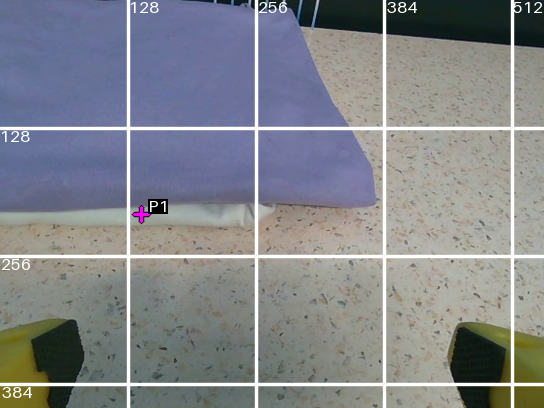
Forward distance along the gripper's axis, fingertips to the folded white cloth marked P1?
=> 10.3 cm
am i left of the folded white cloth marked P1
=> nope
